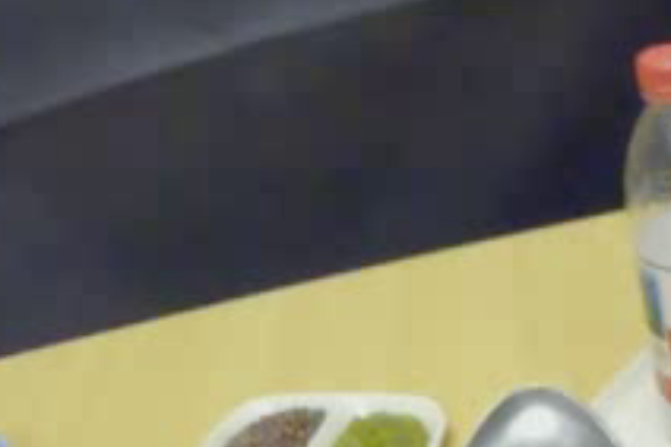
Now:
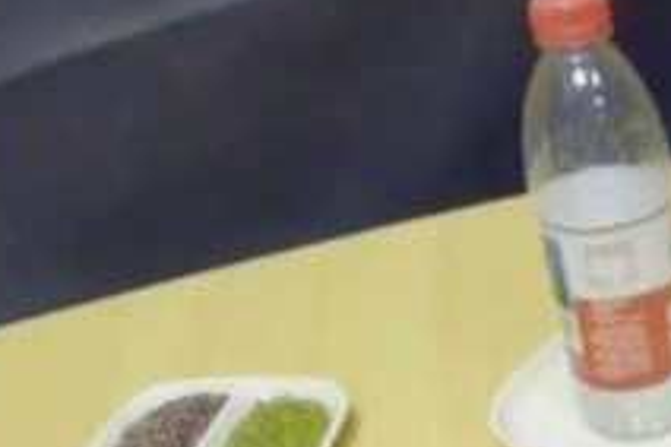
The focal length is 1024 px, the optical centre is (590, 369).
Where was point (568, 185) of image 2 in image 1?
[664, 224]
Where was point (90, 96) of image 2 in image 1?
[167, 115]
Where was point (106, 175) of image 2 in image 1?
[182, 192]
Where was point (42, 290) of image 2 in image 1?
[118, 301]
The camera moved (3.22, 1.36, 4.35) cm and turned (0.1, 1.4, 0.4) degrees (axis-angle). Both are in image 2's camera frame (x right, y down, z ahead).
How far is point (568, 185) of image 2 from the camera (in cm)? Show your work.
Match in image 1: (664, 224)
Lens distortion: too large to triangulate
Estimated depth ≈ 40.2 cm
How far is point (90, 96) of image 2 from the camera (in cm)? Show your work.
Match in image 1: (167, 115)
Lens distortion: too large to triangulate
Estimated depth ≈ 76.7 cm
